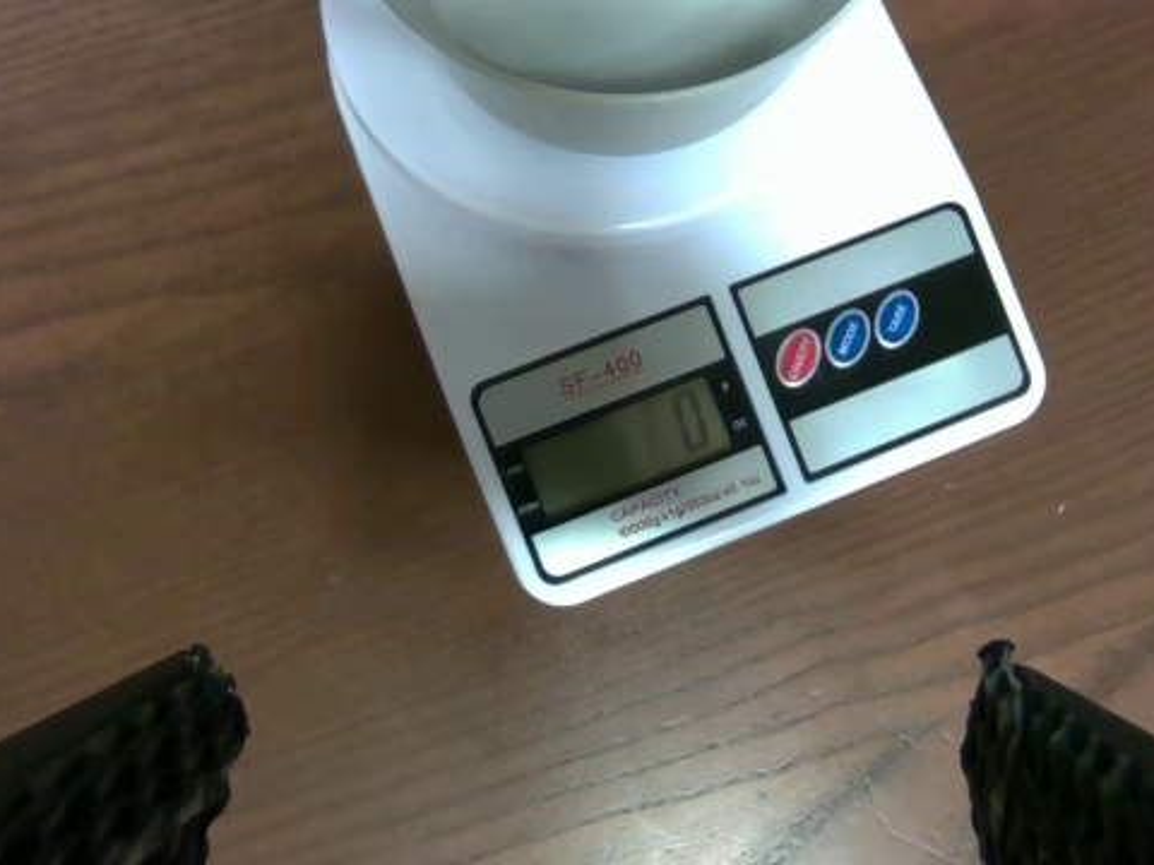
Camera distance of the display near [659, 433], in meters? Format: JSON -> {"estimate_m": 0.202}
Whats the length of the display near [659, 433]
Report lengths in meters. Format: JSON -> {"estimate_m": 0.051}
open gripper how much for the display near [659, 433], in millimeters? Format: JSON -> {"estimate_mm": 20}
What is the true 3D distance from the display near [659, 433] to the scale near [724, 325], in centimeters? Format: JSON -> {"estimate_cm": 3.3}
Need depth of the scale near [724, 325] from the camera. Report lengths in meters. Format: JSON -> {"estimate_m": 0.204}
